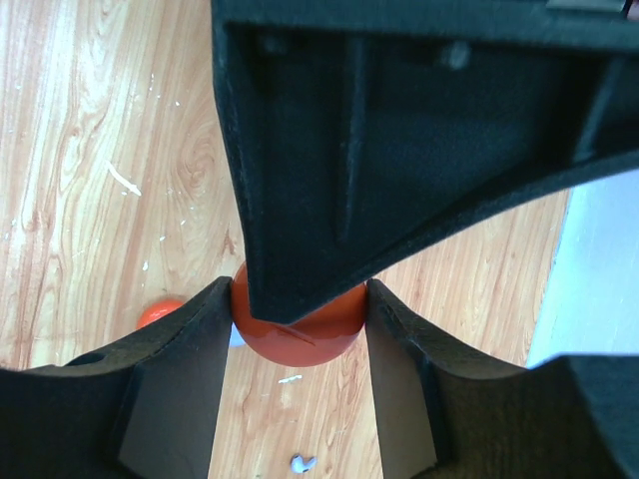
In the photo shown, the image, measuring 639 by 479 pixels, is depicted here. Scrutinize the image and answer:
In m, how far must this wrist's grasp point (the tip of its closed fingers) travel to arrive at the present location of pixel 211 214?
0.208

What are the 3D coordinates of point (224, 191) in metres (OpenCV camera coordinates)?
(-0.080, -0.040, 0.337)

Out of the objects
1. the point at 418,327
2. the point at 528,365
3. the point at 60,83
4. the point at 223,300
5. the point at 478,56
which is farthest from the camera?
the point at 528,365

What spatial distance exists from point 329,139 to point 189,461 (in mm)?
84

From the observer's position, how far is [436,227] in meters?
0.081

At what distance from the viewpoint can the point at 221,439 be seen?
1.231ft

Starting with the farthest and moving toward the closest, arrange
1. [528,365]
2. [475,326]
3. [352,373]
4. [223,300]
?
1. [528,365]
2. [475,326]
3. [352,373]
4. [223,300]

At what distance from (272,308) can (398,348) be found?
3.6 cm

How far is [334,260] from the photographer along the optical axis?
0.307 feet

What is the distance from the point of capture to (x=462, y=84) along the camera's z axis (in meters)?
0.069

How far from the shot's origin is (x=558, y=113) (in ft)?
0.218

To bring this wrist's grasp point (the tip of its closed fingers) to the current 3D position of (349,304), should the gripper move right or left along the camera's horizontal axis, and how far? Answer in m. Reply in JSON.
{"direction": "right", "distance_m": 0.018}

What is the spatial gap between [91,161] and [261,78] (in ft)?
0.873

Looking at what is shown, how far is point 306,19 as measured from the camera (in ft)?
0.192

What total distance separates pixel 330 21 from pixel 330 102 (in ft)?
0.060

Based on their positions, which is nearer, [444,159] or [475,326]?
[444,159]

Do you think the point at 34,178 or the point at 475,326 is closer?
the point at 34,178

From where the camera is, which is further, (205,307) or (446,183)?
(205,307)

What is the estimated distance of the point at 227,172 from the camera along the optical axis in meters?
0.336

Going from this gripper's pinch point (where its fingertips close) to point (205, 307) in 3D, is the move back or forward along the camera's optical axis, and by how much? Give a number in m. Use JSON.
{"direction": "back", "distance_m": 0.039}

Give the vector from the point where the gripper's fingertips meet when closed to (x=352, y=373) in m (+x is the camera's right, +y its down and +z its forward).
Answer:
(0.048, 0.135, 0.290)

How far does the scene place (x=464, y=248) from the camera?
1.614 feet

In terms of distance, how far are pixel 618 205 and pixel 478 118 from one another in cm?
63.2

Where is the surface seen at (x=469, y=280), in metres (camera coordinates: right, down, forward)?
(0.200, 0.058, 0.507)

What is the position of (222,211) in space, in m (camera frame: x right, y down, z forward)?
(-0.082, -0.023, 0.339)

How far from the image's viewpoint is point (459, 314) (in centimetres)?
50.9
